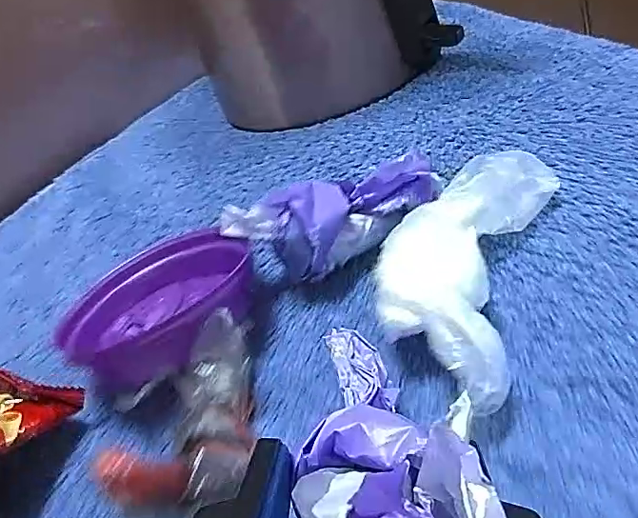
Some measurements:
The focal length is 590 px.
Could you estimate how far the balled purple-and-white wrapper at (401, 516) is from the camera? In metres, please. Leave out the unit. 0.08
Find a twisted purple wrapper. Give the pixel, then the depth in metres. (325, 222), 0.20 meters
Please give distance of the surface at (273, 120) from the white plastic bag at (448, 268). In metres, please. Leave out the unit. 0.20
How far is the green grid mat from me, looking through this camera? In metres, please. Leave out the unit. Can't see any green grid mat.
